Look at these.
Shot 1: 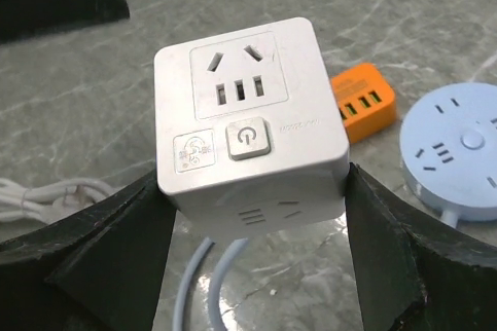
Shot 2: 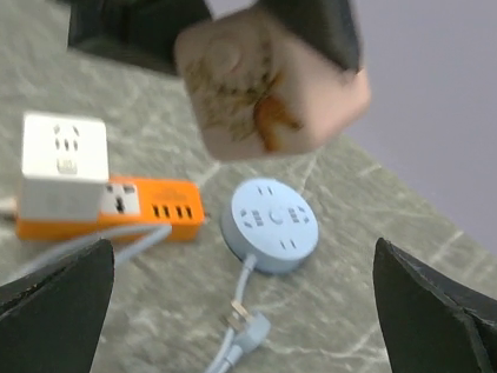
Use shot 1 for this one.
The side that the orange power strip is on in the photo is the right.
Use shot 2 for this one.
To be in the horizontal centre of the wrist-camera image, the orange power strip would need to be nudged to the right.
